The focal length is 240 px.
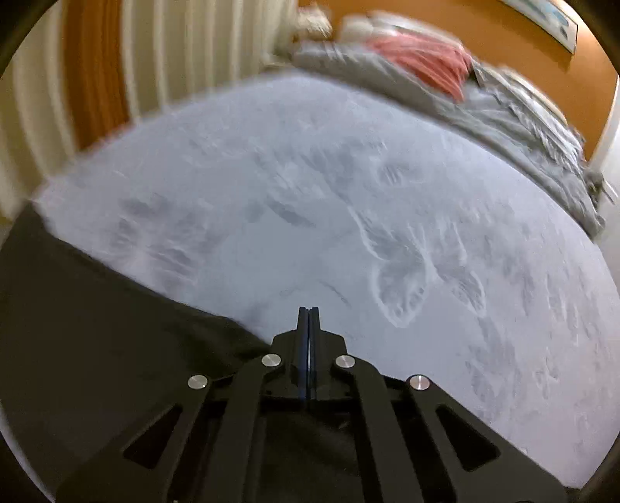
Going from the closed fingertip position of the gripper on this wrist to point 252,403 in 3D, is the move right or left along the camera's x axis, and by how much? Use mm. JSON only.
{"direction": "left", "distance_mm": 18}

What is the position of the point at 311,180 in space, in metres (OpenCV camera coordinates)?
(0.003, -0.080, 0.257)

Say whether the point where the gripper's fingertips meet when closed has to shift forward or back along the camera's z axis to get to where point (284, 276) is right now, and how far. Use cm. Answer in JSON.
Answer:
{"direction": "forward", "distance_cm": 4.6}

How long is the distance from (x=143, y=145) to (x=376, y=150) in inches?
14.48

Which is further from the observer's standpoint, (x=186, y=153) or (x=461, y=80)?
(x=461, y=80)

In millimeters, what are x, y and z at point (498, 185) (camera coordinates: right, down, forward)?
(429, -152, 395)

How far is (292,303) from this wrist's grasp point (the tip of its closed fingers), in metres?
0.04

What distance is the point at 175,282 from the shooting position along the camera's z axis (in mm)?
156

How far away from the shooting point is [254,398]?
60mm

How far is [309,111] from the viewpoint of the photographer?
16.33 inches

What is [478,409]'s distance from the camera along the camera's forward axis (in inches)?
4.69

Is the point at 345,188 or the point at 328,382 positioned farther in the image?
the point at 345,188

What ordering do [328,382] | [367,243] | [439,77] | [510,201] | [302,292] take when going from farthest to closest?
[439,77] → [510,201] → [367,243] → [302,292] → [328,382]

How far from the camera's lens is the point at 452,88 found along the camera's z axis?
608 millimetres

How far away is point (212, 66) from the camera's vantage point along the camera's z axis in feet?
3.10

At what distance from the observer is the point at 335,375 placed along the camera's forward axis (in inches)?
3.01

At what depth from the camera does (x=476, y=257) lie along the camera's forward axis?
225mm

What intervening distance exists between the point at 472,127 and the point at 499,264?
0.66 metres

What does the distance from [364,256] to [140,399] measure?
201mm

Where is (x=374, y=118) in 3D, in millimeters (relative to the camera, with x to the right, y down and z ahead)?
(149, -301, 462)

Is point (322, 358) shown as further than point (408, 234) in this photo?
No

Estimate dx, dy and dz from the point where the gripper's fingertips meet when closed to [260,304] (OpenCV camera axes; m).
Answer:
(-0.034, -0.001, 0.029)

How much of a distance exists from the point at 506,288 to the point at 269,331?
26.0 cm

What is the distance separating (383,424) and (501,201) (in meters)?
0.48

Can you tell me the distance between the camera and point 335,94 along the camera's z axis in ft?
1.83

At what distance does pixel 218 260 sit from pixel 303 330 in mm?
103

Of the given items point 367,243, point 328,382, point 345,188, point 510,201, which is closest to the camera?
point 328,382
